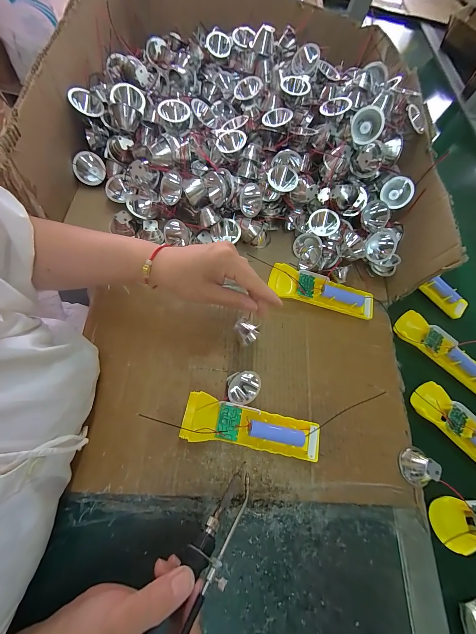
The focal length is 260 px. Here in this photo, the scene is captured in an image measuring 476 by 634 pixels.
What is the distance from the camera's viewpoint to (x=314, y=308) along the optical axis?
15.44 inches

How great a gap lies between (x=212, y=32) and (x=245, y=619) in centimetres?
77.8

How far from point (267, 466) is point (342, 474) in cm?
8.9

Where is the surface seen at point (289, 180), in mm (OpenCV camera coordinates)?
(73, -193, 364)

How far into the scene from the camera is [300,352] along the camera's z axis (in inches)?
14.29

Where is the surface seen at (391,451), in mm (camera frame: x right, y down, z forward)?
(188, 165, 315)

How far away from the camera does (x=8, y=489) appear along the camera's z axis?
0.174m

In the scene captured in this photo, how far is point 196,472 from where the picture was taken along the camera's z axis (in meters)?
0.291

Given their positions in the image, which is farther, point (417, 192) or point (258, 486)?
point (417, 192)

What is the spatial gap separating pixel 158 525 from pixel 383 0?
4.808 ft

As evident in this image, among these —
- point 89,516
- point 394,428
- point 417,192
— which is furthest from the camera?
point 417,192

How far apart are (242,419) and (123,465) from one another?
0.454 ft

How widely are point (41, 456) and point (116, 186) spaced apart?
340mm

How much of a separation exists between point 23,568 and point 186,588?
12.5 centimetres

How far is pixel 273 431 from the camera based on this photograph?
0.290 metres

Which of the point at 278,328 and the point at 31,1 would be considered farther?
the point at 31,1

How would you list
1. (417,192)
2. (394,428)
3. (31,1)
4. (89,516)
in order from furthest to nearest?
(31,1) > (417,192) > (394,428) > (89,516)

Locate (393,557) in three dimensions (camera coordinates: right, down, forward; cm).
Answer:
(16.7, 25.8, 27.5)

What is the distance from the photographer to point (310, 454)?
0.298 metres

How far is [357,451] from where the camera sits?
0.313 metres

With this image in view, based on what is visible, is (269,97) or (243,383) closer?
(243,383)

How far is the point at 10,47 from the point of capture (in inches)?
38.46

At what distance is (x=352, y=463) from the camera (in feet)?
1.007
